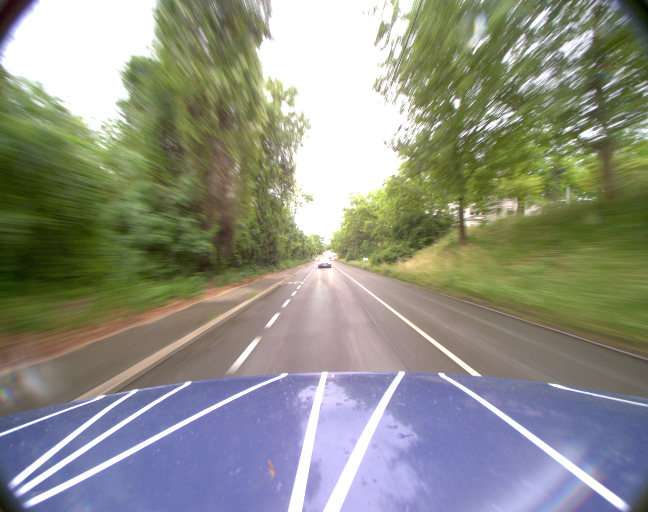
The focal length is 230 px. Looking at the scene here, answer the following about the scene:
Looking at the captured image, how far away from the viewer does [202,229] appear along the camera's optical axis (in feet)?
29.0

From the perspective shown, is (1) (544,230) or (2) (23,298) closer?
(2) (23,298)

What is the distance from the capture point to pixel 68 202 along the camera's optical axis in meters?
4.53

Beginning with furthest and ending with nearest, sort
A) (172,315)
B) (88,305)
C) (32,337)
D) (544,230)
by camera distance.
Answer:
(544,230) > (172,315) > (88,305) > (32,337)

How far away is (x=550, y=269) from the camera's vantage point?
7687 millimetres

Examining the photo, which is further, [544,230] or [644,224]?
[544,230]

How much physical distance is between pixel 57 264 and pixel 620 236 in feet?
49.9

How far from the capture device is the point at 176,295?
7034mm

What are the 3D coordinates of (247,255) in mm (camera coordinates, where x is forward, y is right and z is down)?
(15491, -5305, -234)

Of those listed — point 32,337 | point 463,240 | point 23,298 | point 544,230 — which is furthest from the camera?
point 463,240

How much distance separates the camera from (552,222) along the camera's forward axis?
35.5 ft

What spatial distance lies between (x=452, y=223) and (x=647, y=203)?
14.8 metres

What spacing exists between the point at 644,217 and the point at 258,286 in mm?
14206

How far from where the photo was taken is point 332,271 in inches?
923

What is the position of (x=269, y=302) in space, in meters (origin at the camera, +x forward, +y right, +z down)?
(8.52, -2.10, 1.64)

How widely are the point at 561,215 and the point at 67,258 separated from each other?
17.1 meters

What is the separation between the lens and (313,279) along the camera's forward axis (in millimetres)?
16651

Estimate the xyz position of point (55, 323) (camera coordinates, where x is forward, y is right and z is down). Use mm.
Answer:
(4141, -4904, 1186)

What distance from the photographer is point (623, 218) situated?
25.8 feet

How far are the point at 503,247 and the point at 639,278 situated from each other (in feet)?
23.2

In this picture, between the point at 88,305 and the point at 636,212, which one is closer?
the point at 88,305

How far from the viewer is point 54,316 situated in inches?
177

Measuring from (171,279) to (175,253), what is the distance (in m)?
1.18
